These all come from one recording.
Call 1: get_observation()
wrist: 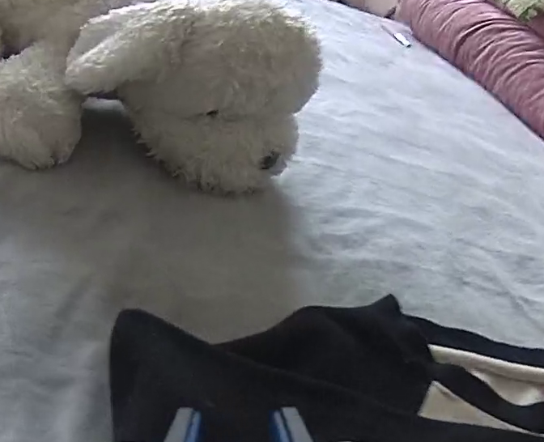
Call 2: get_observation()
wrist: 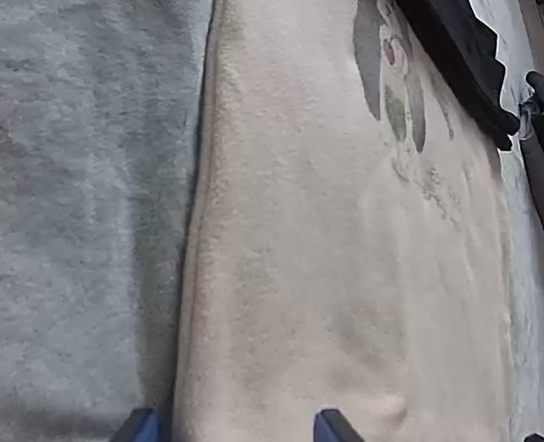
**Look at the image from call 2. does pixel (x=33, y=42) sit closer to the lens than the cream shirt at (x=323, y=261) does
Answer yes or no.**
yes

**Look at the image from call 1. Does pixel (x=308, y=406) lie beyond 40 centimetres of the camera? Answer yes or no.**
no

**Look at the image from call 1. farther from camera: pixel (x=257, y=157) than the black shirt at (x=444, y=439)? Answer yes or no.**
yes

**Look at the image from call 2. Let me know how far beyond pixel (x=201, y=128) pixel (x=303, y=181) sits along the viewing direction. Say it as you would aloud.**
four centimetres

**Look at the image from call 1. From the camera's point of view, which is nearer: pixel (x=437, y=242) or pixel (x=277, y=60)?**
pixel (x=277, y=60)

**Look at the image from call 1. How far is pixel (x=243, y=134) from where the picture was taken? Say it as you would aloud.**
thirty-six centimetres

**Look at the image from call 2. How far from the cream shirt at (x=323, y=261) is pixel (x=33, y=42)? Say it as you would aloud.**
thirteen centimetres

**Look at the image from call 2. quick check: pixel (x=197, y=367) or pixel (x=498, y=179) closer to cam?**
pixel (x=197, y=367)

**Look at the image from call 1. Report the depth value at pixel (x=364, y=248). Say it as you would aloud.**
thirty-six centimetres

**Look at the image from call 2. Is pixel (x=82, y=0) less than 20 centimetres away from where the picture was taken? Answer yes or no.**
yes

